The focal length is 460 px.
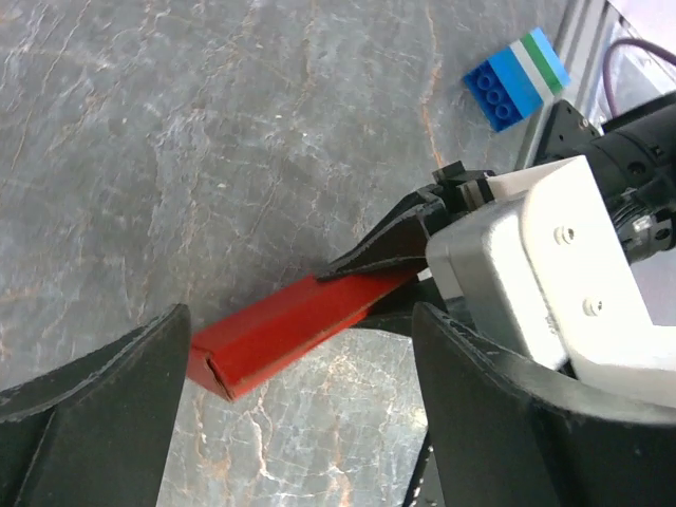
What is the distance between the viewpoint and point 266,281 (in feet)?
1.02

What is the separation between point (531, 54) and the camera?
1.489 ft

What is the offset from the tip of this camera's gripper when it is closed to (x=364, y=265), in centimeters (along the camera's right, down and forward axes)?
(2.6, -1.3, 9.0)

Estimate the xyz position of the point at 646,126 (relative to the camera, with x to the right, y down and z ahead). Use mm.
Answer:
(124, -51, 193)

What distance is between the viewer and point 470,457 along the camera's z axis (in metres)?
0.10

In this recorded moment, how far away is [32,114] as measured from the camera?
0.848 feet

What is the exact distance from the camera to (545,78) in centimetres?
45.7

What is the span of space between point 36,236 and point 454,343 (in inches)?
9.65

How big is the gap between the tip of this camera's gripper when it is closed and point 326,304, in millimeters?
86

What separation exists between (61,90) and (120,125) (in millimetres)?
39

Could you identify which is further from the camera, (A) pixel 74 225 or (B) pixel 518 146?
(B) pixel 518 146

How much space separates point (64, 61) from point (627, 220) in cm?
31.5

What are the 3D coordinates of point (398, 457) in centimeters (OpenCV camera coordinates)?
(4.4, 14.9, 33.5)

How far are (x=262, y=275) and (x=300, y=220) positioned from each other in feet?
0.17

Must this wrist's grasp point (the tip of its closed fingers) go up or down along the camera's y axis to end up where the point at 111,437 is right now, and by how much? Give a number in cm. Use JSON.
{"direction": "down", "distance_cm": 1.7}

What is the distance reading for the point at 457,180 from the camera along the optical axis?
22.7 cm

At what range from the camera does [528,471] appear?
0.07 m

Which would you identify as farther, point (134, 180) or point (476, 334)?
point (134, 180)

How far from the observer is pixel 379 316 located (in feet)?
0.79

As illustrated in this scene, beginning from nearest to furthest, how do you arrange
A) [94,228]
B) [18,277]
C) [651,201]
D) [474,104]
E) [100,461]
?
[100,461], [651,201], [18,277], [94,228], [474,104]

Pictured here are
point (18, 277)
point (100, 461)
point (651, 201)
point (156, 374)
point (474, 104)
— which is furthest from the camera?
point (474, 104)

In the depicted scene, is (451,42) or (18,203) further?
(451,42)

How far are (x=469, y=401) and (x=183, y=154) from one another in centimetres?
25.8

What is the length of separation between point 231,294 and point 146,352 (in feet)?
0.64

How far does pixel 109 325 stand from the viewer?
0.847 ft

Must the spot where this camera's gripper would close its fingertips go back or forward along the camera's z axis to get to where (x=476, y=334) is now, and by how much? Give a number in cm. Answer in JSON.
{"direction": "back", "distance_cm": 3.2}

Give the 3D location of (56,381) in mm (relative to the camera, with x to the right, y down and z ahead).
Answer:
(-53, 24, 81)
